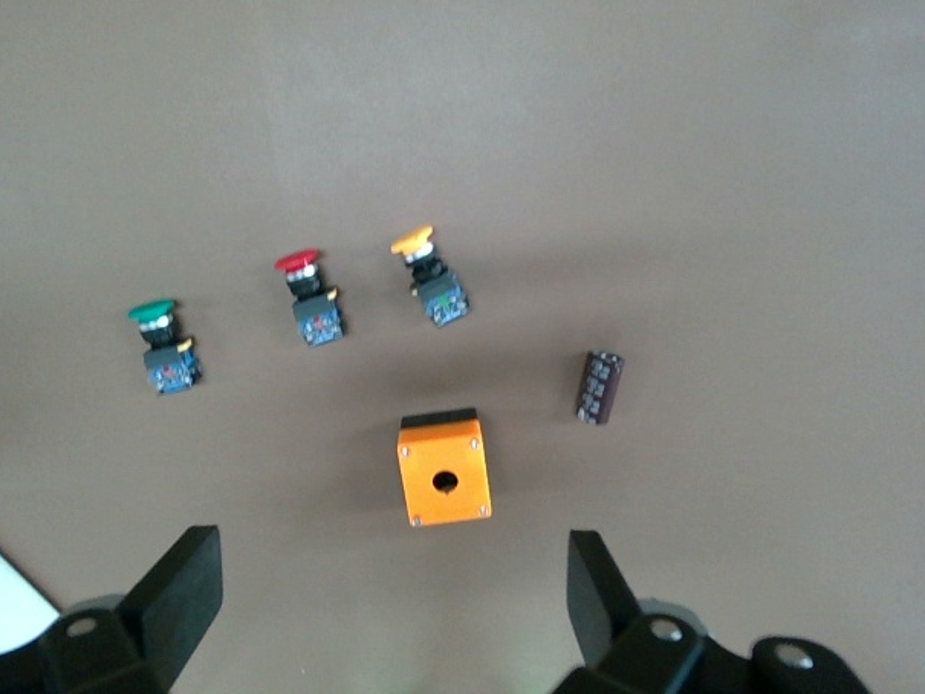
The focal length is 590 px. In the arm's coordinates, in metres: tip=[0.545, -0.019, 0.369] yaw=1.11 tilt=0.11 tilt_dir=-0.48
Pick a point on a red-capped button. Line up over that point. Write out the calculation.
Red-capped button: at (301, 259)
Going straight down, the gripper lands at: (423, 307)
Error right in the picture ≈ -0.100 m
Error up in the picture ≈ 0.043 m
Picture right, in the arm's axes = (cos(yaw), sin(yaw)) = (cos(1.11), sin(1.11)) = (0.445, 0.896)
Picture up, in the arm's axes = (-sin(yaw), cos(yaw)) = (-0.896, 0.445)
Move = error right · picture right + error up · picture up = -0.100 · (0.445, 0.896) + 0.043 · (-0.896, 0.445) = (-0.083, -0.070) m
New position = tip + move = (0.545, -0.019) + (-0.083, -0.070) = (0.462, -0.089) m
Distance to move = √((-0.083)² + (-0.070)²) = 0.109 m
Lined up before moving (within 0.02 m)? 0.109 ≥ 0.02, so no
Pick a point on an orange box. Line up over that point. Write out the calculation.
Orange box: at (441, 445)
Going straight down, the gripper lands at: (423, 307)
Error right in the picture ≈ 0.014 m
Error up in the picture ≈ -0.111 m
Picture right, in the arm's axes = (cos(yaw), sin(yaw)) = (cos(1.11), sin(1.11)) = (0.445, 0.896)
Picture up, in the arm's axes = (-sin(yaw), cos(yaw)) = (-0.896, 0.445)
Move = error right · picture right + error up · picture up = 0.014 · (0.445, 0.896) + (-0.111) · (-0.896, 0.445) = (0.106, -0.037) m
New position = tip + move = (0.545, -0.019) + (0.106, -0.037) = (0.651, -0.056) m
Distance to move = √(0.106² + (-0.037)²) = 0.112 m
Lined up before moving (within 0.02 m)? 0.112 ≥ 0.02, so no
